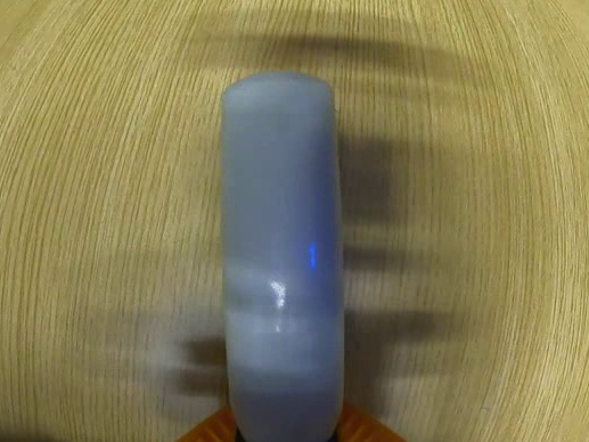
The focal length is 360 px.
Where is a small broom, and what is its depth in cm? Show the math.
Location: (280, 267)
Edge pixels: (225, 353), (343, 350)
Size in the image = sqrt((343 - 225)^2 + (353 - 350)^2) = 118 px
Physical size ≈ 3.4 cm
Depth = focal length * physical size / size in the image = 360 * 3.4 / 118 = 10.4 cm
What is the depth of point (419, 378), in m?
0.13
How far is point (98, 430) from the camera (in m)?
0.13
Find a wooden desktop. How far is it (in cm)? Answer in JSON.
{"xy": [21, 198], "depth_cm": 14.4}
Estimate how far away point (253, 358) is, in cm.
9.8
